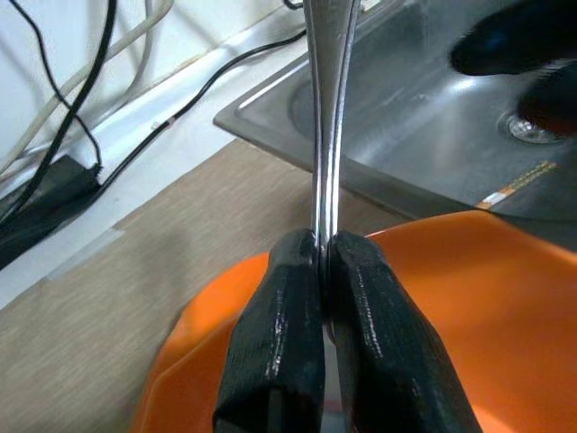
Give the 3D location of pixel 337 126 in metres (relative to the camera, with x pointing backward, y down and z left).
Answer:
(-0.106, -0.027, -0.013)

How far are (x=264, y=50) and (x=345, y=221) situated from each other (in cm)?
32.8

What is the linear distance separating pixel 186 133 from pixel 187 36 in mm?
122

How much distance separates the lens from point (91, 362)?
0.782ft

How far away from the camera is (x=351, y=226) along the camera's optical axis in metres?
0.255

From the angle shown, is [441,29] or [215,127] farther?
[441,29]

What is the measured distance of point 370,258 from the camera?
81 millimetres

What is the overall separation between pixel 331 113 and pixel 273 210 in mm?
184

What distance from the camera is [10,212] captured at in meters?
0.323

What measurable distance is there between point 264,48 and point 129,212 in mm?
281

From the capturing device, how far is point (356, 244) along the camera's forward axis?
89 millimetres

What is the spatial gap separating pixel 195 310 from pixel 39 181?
22.7 centimetres

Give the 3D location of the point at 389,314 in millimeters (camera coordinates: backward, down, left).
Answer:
(-65, 17, -17)

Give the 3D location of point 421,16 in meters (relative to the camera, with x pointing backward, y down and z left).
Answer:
(-0.527, -0.298, -0.187)

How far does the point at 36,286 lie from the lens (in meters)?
0.302

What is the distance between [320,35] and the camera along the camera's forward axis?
0.107 meters

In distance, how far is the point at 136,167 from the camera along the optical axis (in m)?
0.388

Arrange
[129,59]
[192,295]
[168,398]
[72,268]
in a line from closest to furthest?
[168,398] < [192,295] < [72,268] < [129,59]

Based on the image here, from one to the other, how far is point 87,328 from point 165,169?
0.174 m

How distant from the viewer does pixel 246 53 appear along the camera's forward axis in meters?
0.463

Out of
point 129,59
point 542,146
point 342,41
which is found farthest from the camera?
point 542,146

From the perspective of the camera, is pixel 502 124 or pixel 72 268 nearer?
pixel 72 268
